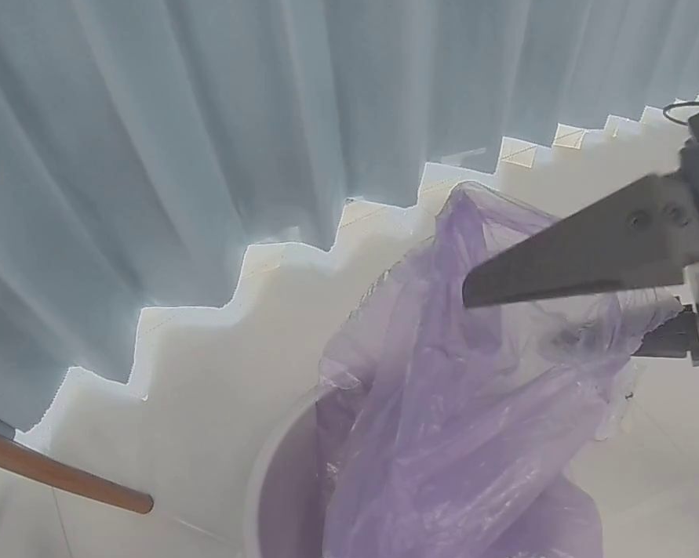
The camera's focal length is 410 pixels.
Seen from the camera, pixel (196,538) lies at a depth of 43.3cm.
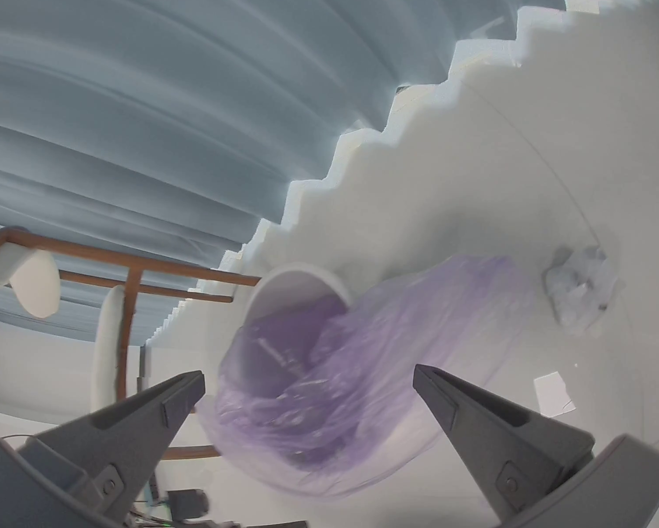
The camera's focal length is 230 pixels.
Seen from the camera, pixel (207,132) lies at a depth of 43.1cm.
